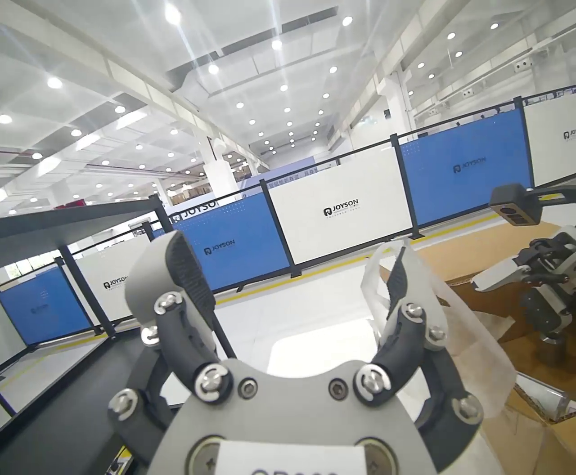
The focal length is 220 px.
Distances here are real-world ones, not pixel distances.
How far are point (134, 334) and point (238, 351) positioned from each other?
1.045 m

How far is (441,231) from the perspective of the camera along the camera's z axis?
95.44 inches

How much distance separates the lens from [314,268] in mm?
2617

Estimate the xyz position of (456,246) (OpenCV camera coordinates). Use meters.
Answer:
(0.353, 0.018, 0.455)

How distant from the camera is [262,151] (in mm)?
8128

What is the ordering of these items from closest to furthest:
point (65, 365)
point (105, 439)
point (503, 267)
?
1. point (503, 267)
2. point (105, 439)
3. point (65, 365)

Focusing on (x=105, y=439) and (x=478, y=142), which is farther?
(x=478, y=142)

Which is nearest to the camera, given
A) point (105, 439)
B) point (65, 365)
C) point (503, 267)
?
point (503, 267)

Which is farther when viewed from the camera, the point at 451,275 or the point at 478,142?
the point at 478,142

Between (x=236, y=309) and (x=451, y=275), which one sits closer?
(x=451, y=275)

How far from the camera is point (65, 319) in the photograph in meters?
2.722

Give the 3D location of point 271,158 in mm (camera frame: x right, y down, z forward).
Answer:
(-863, -3042, 8185)

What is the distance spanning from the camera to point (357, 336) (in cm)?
52.9

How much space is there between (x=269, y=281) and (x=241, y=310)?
58.7 cm

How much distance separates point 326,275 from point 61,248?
2052 millimetres

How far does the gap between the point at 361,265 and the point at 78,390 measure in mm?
2192

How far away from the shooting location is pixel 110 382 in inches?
17.74

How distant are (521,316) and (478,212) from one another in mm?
2750

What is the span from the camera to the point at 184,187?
778.6 centimetres

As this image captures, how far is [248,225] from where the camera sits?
2464mm

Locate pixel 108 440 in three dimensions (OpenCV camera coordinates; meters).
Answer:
(-0.280, 0.305, 0.287)

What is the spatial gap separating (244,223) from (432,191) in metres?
2.139

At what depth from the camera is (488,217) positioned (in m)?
2.344
